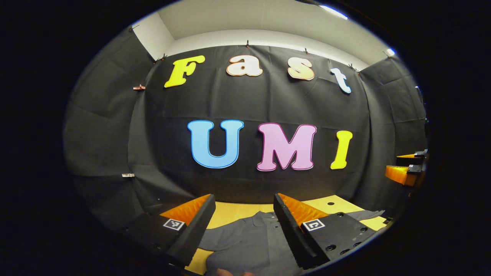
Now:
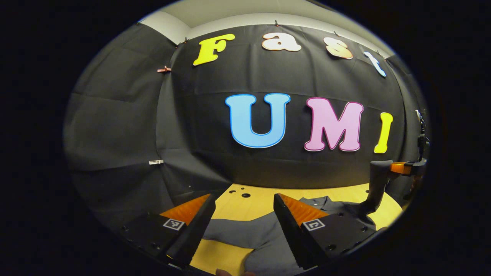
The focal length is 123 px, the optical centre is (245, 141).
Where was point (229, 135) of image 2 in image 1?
[191, 156]
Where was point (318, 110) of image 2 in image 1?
[269, 134]
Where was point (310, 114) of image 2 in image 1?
[261, 139]
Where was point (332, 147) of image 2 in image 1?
[284, 167]
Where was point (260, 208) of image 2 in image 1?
[219, 219]
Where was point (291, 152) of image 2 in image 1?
[246, 172]
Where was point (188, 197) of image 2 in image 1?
[159, 208]
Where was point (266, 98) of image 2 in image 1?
[222, 124]
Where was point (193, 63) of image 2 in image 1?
[164, 85]
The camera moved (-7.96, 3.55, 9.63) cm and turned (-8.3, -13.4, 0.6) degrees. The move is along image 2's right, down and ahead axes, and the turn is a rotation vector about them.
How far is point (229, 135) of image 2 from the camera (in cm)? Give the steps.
Same point in image 1: (191, 156)
Lens distortion: small
Without the rotation = (191, 156) rotated by (8.3, 13.4, -0.6) degrees = (223, 138)
Shift in x = 223 - 229 = -6 px, too small to triangulate
Depth by eye ≈ 67.3 cm
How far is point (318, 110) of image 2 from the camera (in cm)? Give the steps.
Same point in image 1: (269, 134)
Lens distortion: too large to triangulate
Depth by eye ≈ 53.3 cm
